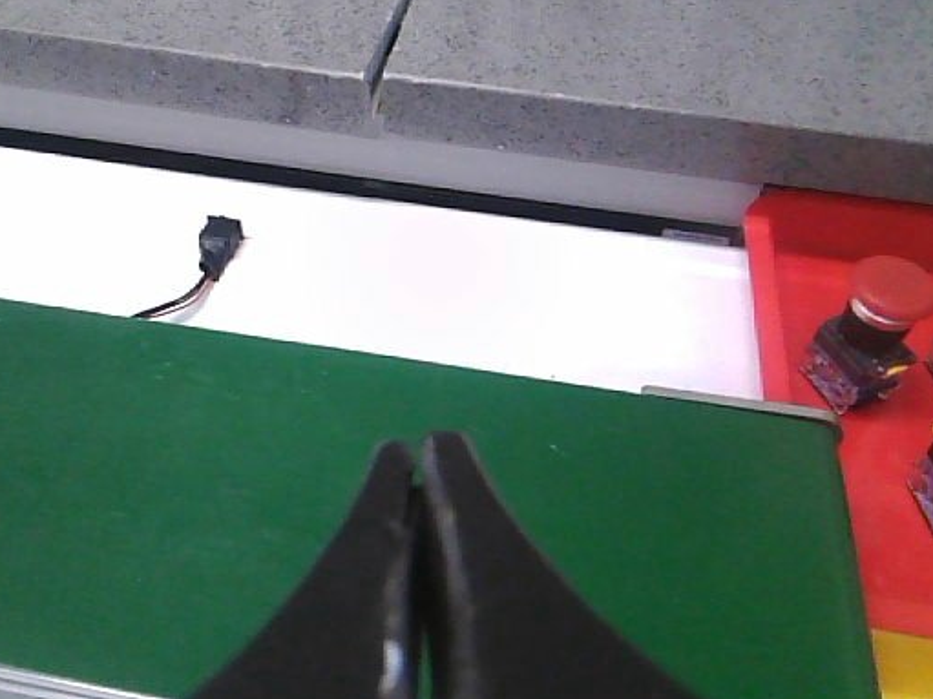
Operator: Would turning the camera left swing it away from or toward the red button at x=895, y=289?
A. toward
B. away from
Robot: B. away from
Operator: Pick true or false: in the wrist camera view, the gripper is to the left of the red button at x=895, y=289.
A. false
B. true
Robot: B. true
